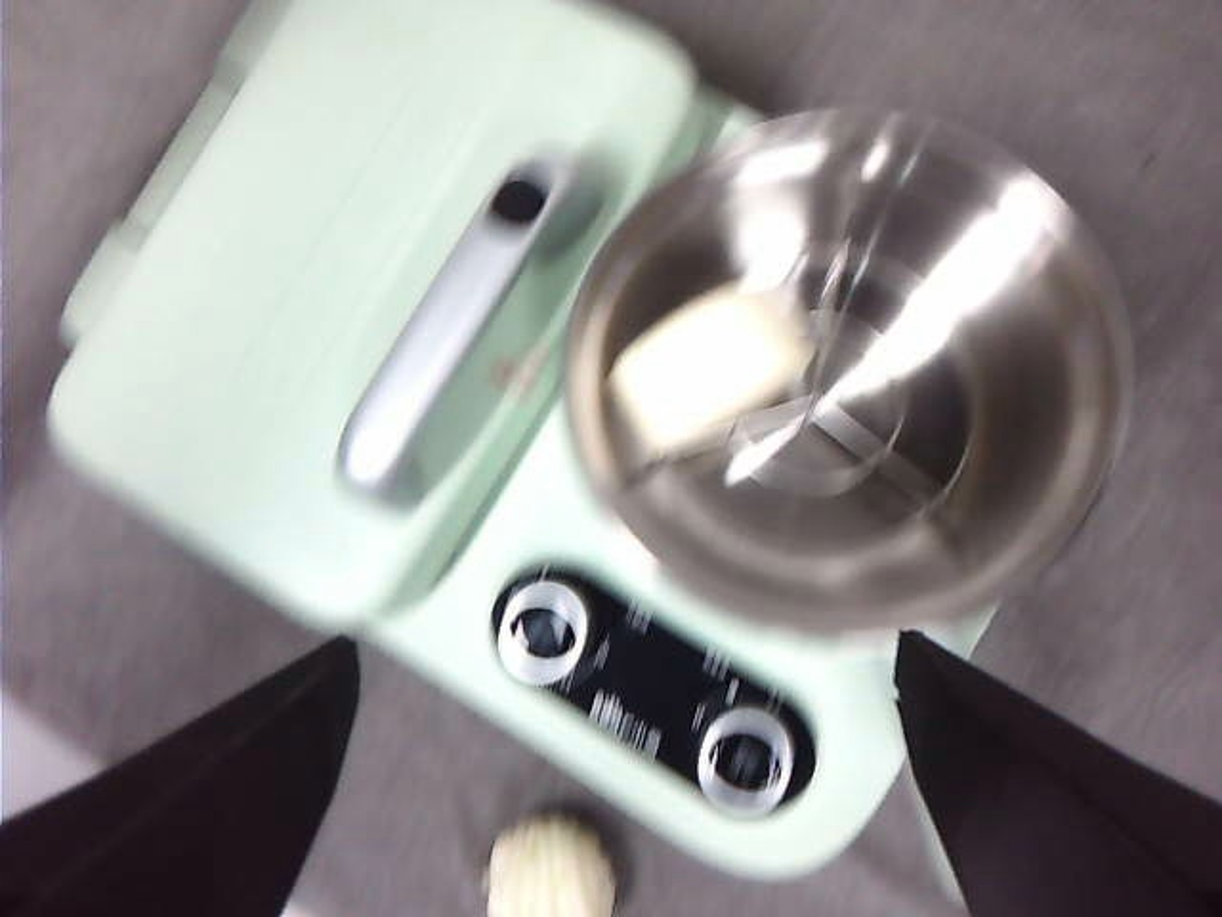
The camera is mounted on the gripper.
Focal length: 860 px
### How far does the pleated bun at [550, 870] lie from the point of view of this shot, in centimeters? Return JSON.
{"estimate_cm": 35.1}

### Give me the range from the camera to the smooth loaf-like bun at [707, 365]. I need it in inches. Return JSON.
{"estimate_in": 10.0}

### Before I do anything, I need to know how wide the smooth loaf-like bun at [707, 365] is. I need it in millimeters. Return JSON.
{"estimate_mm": 38}

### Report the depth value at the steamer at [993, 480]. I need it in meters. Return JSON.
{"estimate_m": 0.252}

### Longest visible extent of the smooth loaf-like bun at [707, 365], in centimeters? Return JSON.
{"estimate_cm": 6.2}

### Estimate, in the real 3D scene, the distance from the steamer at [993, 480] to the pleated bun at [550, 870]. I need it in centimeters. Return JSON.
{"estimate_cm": 23.4}

